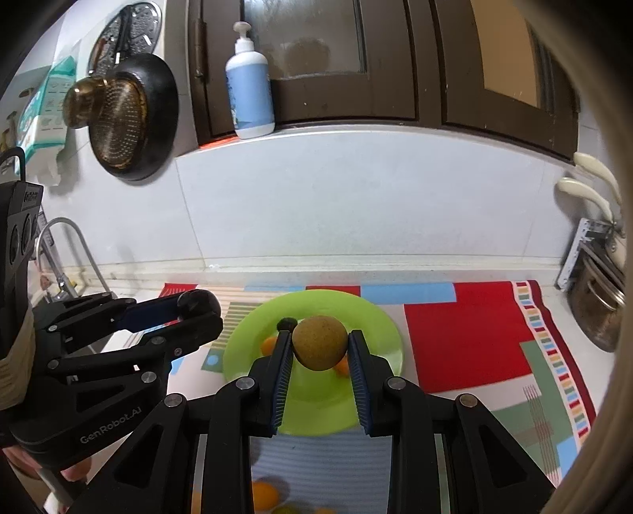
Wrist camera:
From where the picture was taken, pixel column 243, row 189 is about 12.7 inches away.
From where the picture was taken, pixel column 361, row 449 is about 7.5 inches away.
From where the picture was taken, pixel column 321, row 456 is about 7.4 inches away.
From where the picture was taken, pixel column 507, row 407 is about 7.5 inches away.
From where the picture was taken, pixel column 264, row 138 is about 11.0 inches away.
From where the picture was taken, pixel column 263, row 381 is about 3.1 inches away.
